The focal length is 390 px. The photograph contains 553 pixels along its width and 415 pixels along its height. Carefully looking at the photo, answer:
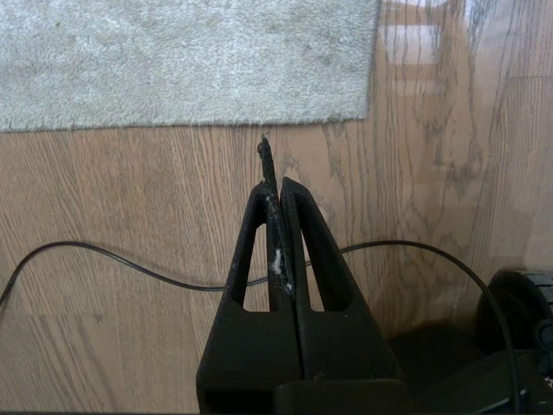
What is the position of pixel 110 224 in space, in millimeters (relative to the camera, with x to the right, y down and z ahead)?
(-224, 23, 508)

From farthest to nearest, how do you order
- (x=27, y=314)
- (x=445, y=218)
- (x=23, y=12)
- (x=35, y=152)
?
(x=27, y=314) → (x=445, y=218) → (x=35, y=152) → (x=23, y=12)

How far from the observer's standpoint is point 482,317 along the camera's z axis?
1.879ft

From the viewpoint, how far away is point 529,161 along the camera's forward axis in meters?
0.495

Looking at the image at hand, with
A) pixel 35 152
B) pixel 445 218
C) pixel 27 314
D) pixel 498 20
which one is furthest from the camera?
pixel 27 314

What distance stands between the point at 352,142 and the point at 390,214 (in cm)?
11.1

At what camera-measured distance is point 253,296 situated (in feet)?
1.822

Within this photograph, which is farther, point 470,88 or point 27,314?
point 27,314

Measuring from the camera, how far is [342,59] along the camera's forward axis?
1.374 ft

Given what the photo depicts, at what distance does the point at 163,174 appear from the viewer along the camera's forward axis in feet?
1.586

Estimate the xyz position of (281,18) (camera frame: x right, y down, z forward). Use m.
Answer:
(0.004, -0.193, 0.402)

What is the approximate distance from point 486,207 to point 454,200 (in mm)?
43

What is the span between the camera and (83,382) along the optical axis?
622 millimetres

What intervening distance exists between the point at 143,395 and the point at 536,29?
0.740 metres

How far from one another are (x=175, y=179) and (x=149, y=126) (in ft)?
0.240

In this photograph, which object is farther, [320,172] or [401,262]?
[401,262]

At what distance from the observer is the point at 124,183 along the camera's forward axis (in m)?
0.486

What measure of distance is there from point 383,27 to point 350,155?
0.144 metres

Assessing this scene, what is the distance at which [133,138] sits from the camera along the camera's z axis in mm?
463

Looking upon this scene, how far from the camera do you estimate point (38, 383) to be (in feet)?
2.038

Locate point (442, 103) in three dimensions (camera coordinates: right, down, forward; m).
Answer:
(0.190, -0.120, 0.464)

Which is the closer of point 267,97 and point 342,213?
point 267,97

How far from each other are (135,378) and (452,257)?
0.523m
